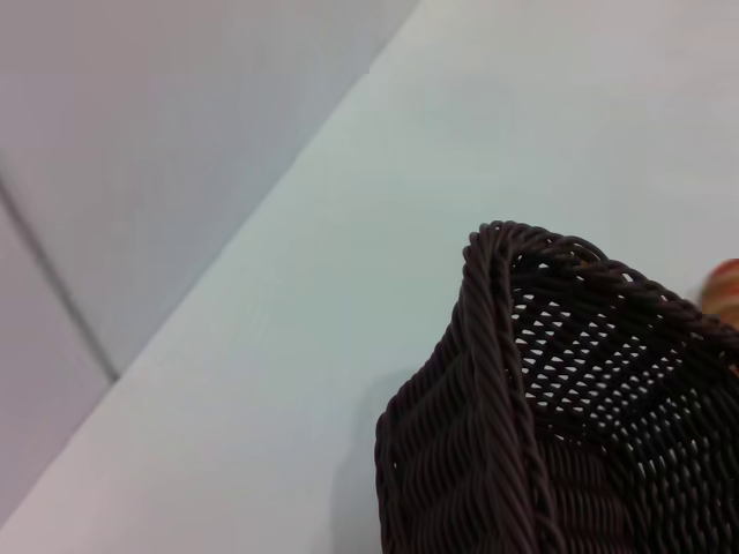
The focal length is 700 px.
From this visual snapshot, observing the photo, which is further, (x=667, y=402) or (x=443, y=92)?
(x=443, y=92)

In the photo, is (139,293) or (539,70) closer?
(139,293)

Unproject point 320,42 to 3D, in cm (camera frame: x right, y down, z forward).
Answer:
(-3.1, -18.0, 53.3)

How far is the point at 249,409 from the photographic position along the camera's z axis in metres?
0.423

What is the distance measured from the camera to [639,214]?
1.643 feet

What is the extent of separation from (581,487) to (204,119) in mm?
300

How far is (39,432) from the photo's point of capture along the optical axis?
15.38 inches

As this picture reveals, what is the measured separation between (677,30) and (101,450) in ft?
1.942

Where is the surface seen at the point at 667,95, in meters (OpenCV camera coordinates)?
(0.251, -0.152, 0.584)

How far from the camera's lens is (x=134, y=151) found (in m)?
0.383

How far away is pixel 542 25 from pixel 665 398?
1.376 ft

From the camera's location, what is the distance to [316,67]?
540 millimetres

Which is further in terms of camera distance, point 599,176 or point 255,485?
point 599,176

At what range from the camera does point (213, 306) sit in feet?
1.561

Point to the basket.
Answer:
(544,439)

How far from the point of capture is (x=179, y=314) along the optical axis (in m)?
0.469

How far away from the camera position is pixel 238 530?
0.375 m

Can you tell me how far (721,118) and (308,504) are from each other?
43.6cm
